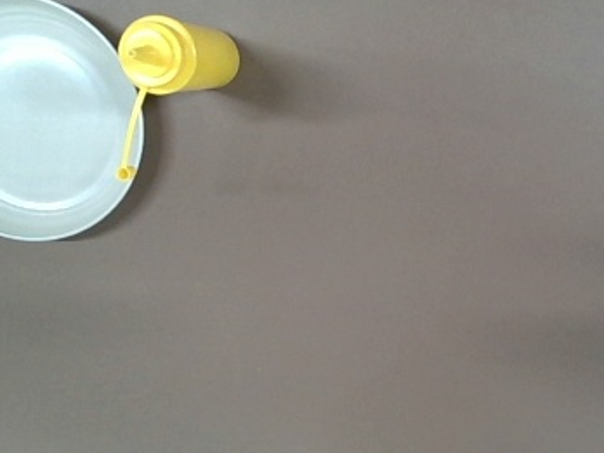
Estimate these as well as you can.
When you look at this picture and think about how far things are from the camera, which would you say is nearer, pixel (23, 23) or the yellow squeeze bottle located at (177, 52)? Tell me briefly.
The yellow squeeze bottle located at (177, 52).

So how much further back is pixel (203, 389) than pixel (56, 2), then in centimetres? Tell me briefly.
Roughly 9.3 cm.

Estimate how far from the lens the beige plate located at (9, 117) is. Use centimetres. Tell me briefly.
About 59.0 cm from the camera.

